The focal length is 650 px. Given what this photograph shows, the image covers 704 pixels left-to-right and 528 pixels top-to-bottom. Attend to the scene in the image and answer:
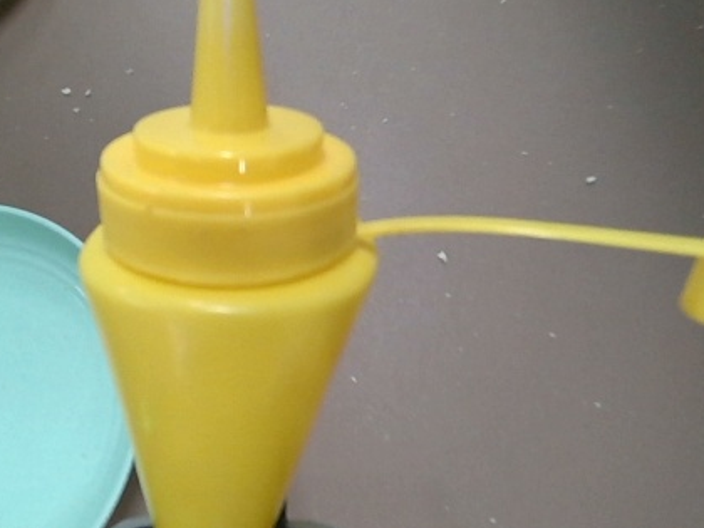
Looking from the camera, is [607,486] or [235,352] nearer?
[235,352]

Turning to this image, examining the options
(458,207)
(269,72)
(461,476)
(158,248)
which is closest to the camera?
(158,248)

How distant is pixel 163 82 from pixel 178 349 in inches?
12.20

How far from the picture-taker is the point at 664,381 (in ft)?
1.032

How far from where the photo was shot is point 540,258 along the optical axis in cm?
33.1

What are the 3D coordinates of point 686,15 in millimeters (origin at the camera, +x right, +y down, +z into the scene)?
(185, -138, 377)

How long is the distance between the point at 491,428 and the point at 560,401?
35 millimetres

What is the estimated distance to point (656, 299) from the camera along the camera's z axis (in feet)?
1.072

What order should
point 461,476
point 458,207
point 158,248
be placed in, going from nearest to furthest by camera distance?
point 158,248 → point 461,476 → point 458,207

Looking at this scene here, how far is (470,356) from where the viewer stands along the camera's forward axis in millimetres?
316

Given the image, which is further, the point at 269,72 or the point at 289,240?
the point at 269,72

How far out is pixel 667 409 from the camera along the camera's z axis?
31.0cm

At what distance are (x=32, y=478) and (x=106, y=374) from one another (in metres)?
0.057

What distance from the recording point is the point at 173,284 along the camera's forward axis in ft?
0.274

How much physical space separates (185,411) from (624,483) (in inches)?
10.53

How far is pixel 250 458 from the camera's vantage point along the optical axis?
0.305 ft

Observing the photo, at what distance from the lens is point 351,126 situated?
352 millimetres

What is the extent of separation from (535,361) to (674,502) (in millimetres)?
82

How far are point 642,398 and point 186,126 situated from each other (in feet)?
0.929

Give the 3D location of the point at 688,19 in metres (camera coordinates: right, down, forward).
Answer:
(0.185, -0.136, 0.376)

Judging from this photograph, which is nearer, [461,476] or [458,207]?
[461,476]

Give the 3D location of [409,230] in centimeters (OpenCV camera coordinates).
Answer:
(2.8, -1.7, 33.0)

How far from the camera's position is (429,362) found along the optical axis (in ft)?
1.032
